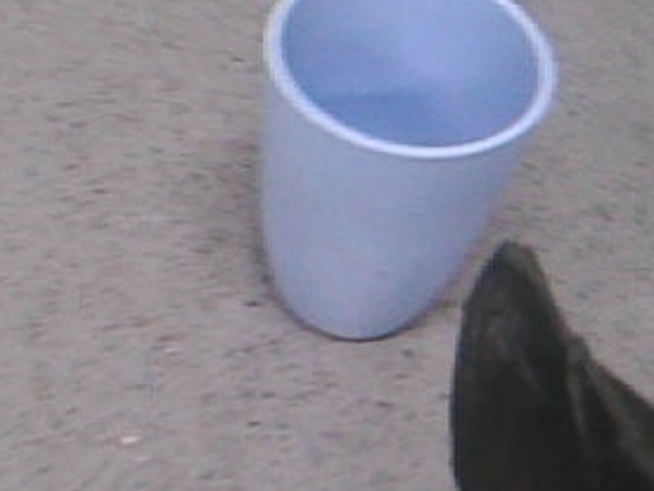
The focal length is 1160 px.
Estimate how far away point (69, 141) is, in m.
0.43
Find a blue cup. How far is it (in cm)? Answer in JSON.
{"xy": [413, 79], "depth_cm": 36.9}
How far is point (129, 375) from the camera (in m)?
0.36
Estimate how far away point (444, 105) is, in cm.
36.6
